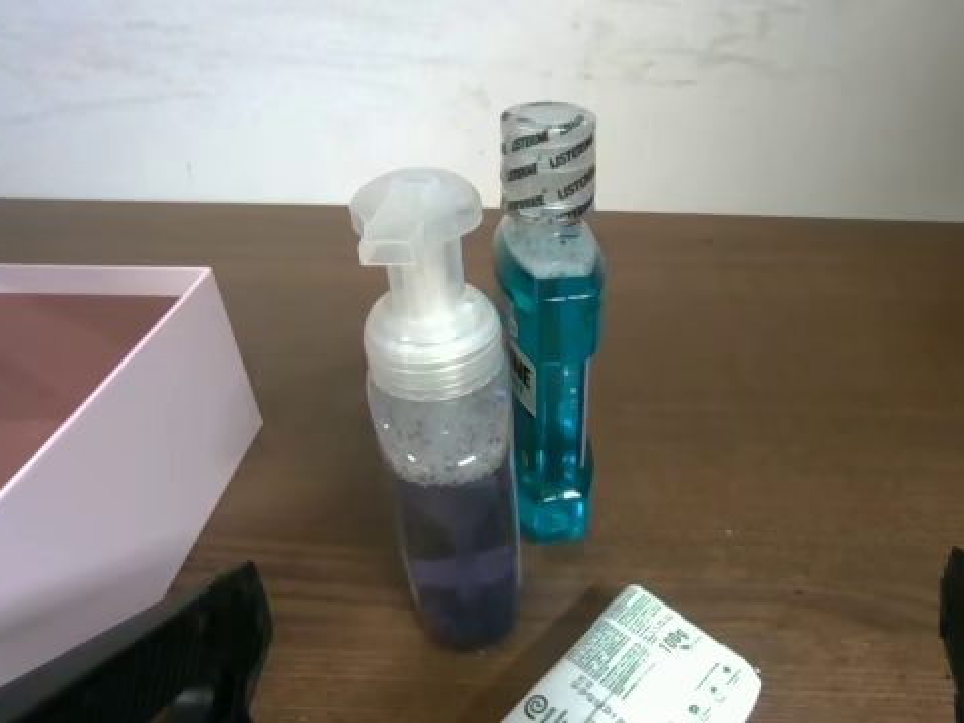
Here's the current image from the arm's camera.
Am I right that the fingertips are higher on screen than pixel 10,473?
No.

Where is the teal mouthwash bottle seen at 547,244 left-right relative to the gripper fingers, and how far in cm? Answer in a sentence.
The horizontal offset in the image from the tool tip to the teal mouthwash bottle seen at 547,244 is 1.1 centimetres left.

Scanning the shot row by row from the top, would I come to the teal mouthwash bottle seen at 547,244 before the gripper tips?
Yes.

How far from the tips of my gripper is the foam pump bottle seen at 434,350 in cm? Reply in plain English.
Straight-line range from the fingertips to the foam pump bottle seen at 434,350: 10.3 centimetres.

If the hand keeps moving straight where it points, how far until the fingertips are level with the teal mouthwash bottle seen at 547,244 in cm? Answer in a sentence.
Looking down the gripper's axis, the fingertips are behind the teal mouthwash bottle seen at 547,244 by 13.9 centimetres.

